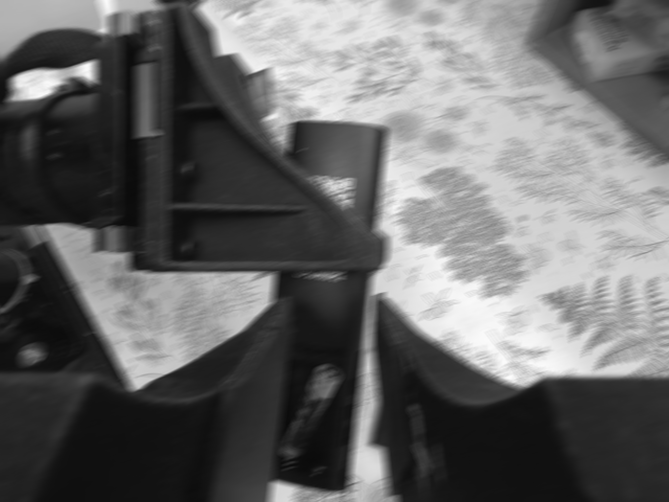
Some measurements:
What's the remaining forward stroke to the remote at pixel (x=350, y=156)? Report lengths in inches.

2.0 inches

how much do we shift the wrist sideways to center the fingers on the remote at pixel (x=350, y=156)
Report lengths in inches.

0.3 inches to the right

